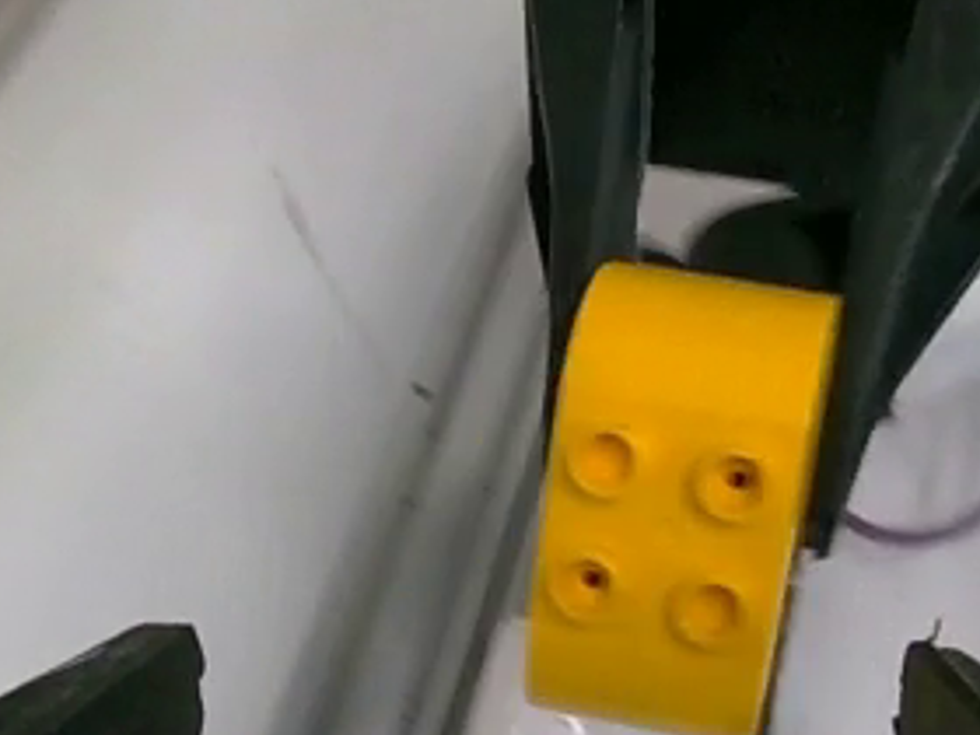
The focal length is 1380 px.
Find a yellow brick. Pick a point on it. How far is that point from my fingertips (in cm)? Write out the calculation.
Where the fingertips would meet: at (538, 667), depth: about 14.9 cm
Yellow brick: at (684, 502), depth: about 17.1 cm
Ahead = object depth - fingertip depth = 17.1 - 14.9 = 2.2 cm
Right of the fingertips: about 1.7 cm
Down from the fingertips: about -1.8 cm
Distance = sqrt(ahead^2 + right^2 + down^2) = sqrt(2.2^2 + 1.7^2 + (-1.8)^2) = 3.3 cm
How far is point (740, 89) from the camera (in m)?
0.23
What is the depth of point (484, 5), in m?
0.65
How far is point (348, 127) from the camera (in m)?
0.58
